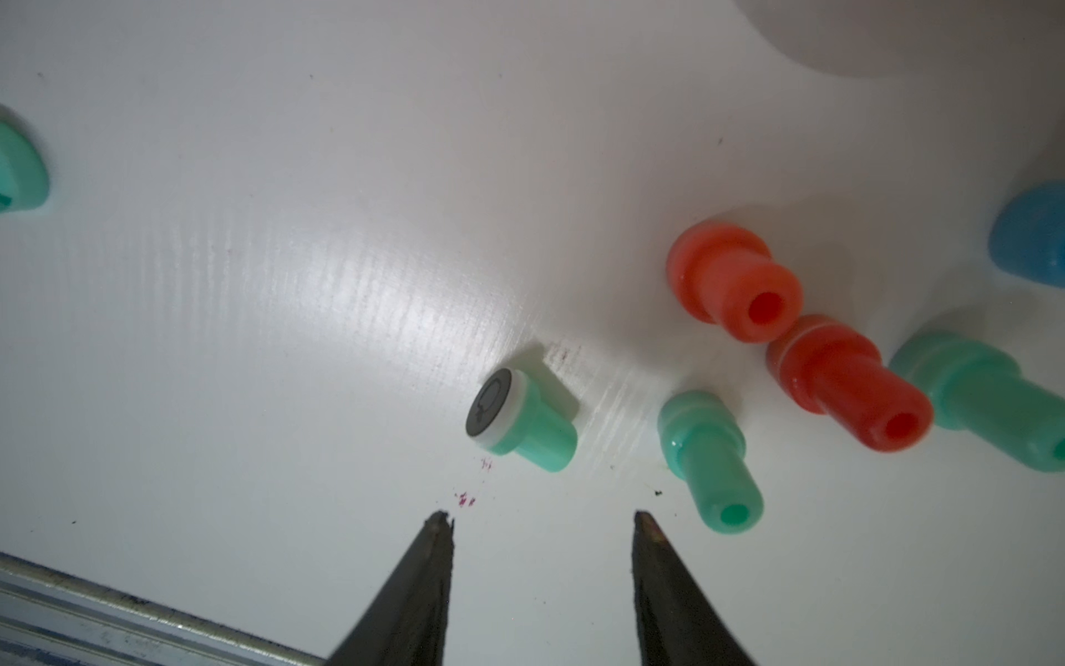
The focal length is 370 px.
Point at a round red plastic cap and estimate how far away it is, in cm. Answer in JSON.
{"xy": [730, 285], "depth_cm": 9.0}
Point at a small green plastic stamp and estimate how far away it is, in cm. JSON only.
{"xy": [704, 445], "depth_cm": 11.7}
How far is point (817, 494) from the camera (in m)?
0.149
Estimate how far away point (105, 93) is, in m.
0.106
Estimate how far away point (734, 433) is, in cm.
12.0
